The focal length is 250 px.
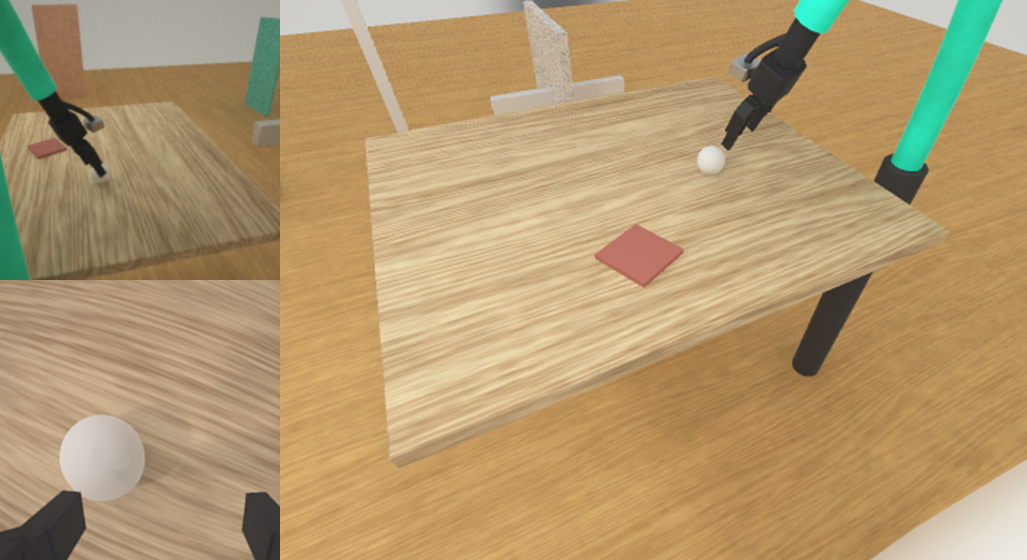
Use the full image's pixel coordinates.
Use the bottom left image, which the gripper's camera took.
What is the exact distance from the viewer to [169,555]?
0.552 feet

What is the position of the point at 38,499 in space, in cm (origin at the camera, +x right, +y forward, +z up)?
(-8.4, 18.5, -6.3)

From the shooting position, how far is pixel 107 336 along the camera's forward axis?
0.222 m

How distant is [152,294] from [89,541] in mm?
236

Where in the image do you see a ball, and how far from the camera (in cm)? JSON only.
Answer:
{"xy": [102, 457], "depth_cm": 13.5}

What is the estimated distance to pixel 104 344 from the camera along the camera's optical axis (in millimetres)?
220

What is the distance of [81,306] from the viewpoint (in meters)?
0.235

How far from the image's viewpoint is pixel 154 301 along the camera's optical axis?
0.760 ft

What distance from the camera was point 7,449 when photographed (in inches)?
7.81

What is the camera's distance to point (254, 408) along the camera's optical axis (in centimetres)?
19.6

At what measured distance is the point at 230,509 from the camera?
0.175 metres

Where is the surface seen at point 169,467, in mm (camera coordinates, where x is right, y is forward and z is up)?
(22, 187, -37)
